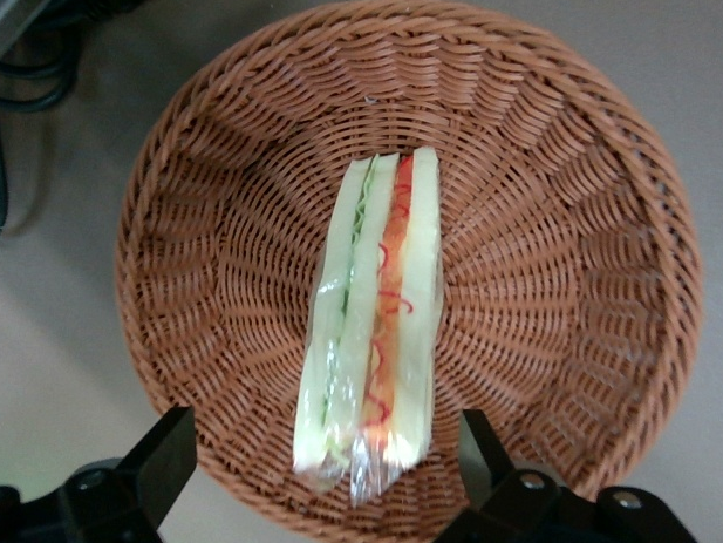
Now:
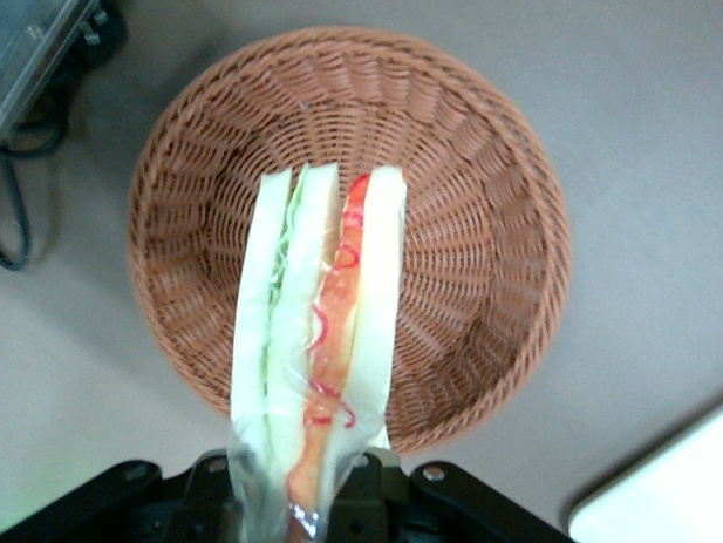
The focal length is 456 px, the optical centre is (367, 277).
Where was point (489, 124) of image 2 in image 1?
[620, 164]
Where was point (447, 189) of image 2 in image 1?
[534, 237]
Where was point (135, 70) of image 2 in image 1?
[167, 25]
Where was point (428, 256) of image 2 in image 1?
[493, 316]
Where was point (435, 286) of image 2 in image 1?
[493, 354]
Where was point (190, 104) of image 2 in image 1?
[227, 74]
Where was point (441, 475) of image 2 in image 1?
on the gripper
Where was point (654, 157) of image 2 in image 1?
out of view
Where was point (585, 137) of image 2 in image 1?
[722, 200]
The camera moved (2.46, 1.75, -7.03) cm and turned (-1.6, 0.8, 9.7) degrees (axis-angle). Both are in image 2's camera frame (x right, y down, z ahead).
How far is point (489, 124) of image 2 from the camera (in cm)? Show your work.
Same point in image 1: (620, 164)
Lens distortion: small
With the camera's turn undone = (620, 164) rotated by (1.6, -0.8, -9.7) degrees = (590, 111)
Parallax in x = 590 - 489 = 101 px
Pixels from centre = 590 - 367 = 223 px
Depth = (focal length * move right - pixels from centre * move ahead) / parallax = (456 * 2.46 - 223 * (-7.03)) / 101 = (1121.76 - (-1567.69)) / 101 = 2689.45 / 101 = 26.6 cm
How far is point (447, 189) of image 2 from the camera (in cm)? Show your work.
Same point in image 1: (534, 237)
Lens distortion: small
With the camera's turn undone = (534, 237) rotated by (1.6, -0.8, -9.7) degrees = (517, 197)
Parallax in x = 517 - 447 = 70 px
Pixels from centre = 517 - 367 = 150 px
Depth = (focal length * move right - pixels from centre * move ahead) / parallax = (456 * 2.46 - 150 * (-7.03)) / 70 = (1121.76 - (-1054.5)) / 70 = 2176.26 / 70 = 31.1 cm
